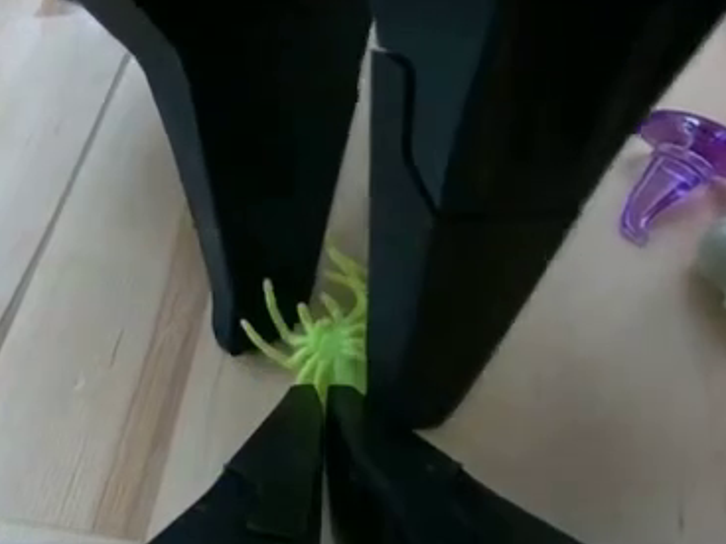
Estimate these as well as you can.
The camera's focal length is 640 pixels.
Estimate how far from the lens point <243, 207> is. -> 0.11 m.
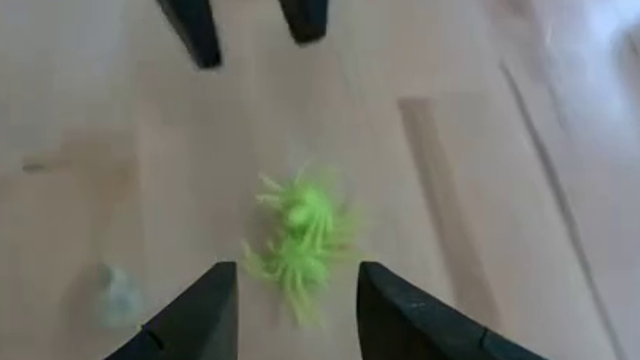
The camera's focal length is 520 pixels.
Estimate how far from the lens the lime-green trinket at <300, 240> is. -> 0.15 m.
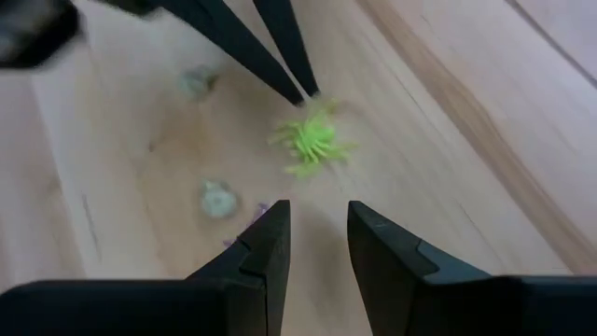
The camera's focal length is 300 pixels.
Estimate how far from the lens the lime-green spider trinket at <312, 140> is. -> 0.13 m.
